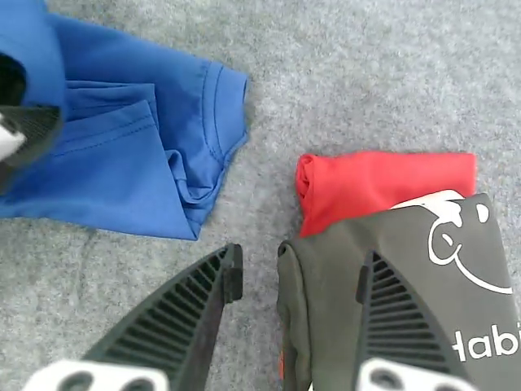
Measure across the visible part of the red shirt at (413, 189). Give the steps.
True span ≈ 13.8 cm
Opposite edges: (297, 195), (476, 187)
Apparent span = √((476 − 297)² + (195 − 187)²) = 179 px
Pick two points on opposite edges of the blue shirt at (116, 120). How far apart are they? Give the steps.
True span ≈ 12.1 cm
Opposite edges: (102, 228), (128, 34)
Apparent span = √((128 − 102)² + (228 − 34)²) = 196 px
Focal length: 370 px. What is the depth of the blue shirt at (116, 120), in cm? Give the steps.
Distance = focal length × true span / apparent span = 370 × 12.1 / 196 = 22.8 cm
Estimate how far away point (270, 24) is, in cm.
27.3
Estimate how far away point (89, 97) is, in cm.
21.7
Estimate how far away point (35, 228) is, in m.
0.223
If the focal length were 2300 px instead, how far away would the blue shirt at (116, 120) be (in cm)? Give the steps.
Distance = focal length × true span / apparent span = 2300 × 12.1 / 196 = 142.0 cm
